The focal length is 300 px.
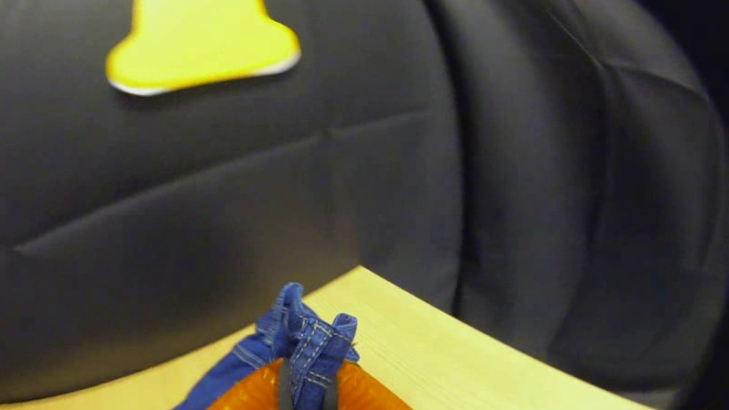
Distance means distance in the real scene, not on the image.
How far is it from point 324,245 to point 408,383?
23.5cm

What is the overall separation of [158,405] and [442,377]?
1.215ft

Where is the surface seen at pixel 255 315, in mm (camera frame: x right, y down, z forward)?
(-150, 178, 365)

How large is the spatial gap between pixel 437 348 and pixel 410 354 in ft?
0.119

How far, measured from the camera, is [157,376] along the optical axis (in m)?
0.276

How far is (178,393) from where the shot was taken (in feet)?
0.826

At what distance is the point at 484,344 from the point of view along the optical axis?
0.319 m

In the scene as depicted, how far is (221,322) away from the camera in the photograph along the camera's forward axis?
33.1 cm

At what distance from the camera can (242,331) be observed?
0.363 meters

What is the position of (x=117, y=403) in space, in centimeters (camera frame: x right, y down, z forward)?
(-33.1, 32.2, 20.5)

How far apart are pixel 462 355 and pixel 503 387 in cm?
7.7

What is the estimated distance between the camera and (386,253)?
1.630ft

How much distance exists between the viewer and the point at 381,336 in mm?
363

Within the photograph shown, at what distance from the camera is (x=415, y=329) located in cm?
36.9

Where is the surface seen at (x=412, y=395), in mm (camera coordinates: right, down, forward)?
(67, 233, 258)

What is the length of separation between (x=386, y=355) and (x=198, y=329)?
0.254 meters

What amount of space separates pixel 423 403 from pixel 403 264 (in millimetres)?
315

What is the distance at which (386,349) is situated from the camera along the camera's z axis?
338mm
